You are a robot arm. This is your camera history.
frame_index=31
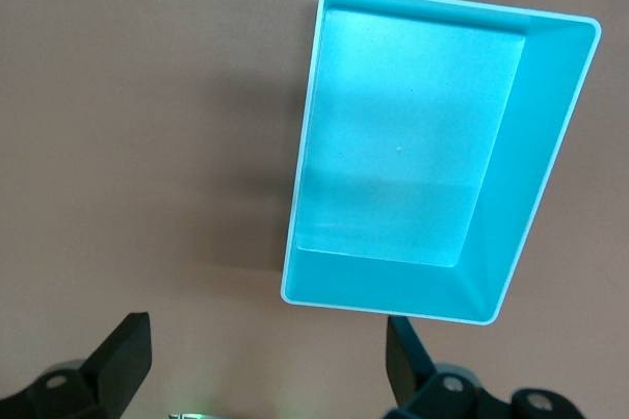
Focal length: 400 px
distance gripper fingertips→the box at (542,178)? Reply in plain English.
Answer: It's 0.334 metres.
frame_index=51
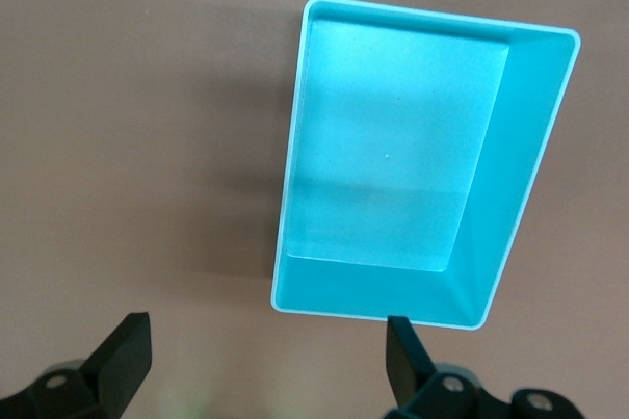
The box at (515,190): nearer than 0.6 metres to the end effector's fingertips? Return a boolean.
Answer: true
